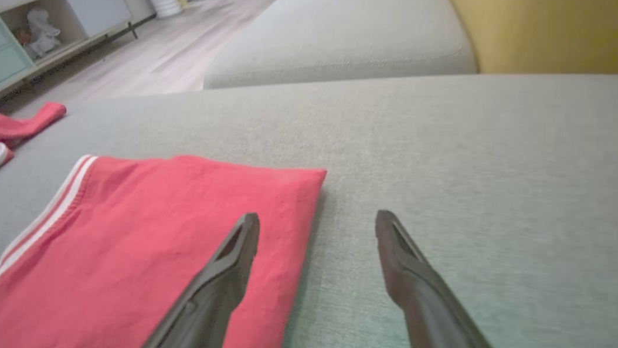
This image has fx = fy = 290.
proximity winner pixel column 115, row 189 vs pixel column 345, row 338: Pixel column 345, row 338.
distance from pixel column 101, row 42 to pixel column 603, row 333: 347.7 cm.
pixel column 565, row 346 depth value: 12.5 cm.
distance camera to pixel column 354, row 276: 16.8 cm.
